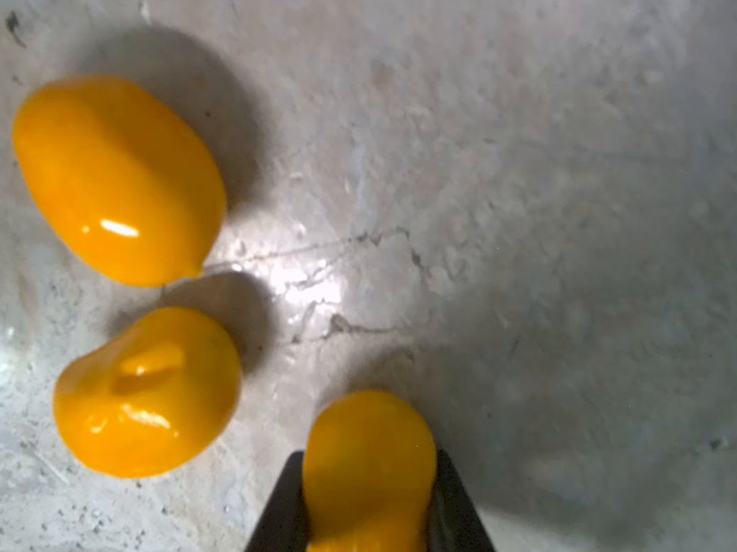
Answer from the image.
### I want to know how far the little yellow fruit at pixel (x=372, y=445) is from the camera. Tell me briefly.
Around 7.7 centimeters.

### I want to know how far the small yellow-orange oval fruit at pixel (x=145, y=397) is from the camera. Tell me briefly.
Around 8.4 centimeters.

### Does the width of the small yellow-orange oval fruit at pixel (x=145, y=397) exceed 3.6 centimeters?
no

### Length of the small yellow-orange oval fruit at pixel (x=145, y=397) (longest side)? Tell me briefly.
That's around 3.6 centimeters.

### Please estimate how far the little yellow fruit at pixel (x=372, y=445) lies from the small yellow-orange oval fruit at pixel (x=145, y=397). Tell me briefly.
It's about 4.0 centimeters.

